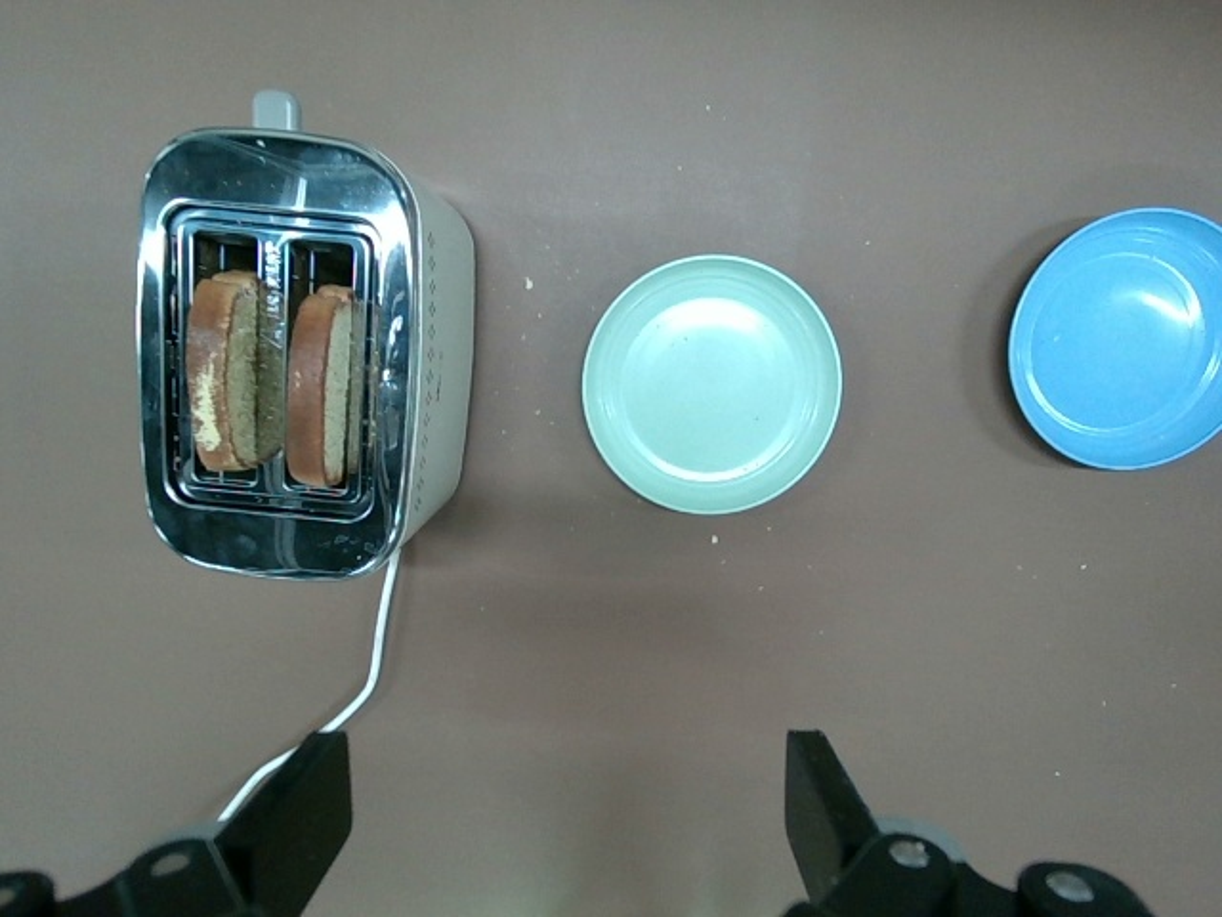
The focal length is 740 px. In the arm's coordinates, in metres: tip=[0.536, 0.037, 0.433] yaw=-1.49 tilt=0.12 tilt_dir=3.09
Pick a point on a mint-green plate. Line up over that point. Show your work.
Mint-green plate: pixel (711, 383)
Spot straight below the gripper: (612, 435)
Gap right in the image ≈ 0.077 m
Gap up in the image ≈ 0.038 m
Image right, in the arm's axes = (cos(yaw), sin(yaw)) = (cos(-1.49), sin(-1.49)) = (0.081, -0.997)
Image up, in the arm's axes = (-sin(yaw), cos(yaw)) = (0.997, 0.081)
Move = gap right × image right + gap up × image up = 0.077 × (0.081, -0.997) + 0.038 × (0.997, 0.081) = (0.044, -0.074) m
Target = tip + move = (0.536, 0.037) + (0.044, -0.074) = (0.580, -0.037) m
Length of the move = √(0.044² + (-0.074)²) = 0.086 m
Lined up to begin with (within 0.02 m)? 0.086 ≥ 0.02, so no
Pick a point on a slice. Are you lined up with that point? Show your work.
Slice: pixel (319, 348)
Spot straight below the gripper: (612, 435)
Gap right in the image ≈ -0.141 m
Gap up in the image ≈ 0.080 m
Image right, in the arm's axes = (cos(yaw), sin(yaw)) = (cos(-1.49), sin(-1.49)) = (0.081, -0.997)
Image up, in the arm's axes = (-sin(yaw), cos(yaw)) = (0.997, 0.081)
Move = gap right × image right + gap up × image up = -0.141 × (0.081, -0.997) + 0.080 × (0.997, 0.081) = (0.068, 0.147) m
Target = tip + move = (0.536, 0.037) + (0.068, 0.147) = (0.604, 0.184) m
Length of the move = √(0.068² + 0.147²) = 0.162 m
Lined up (within 0.02 m)? 0.162 ≥ 0.02, so no
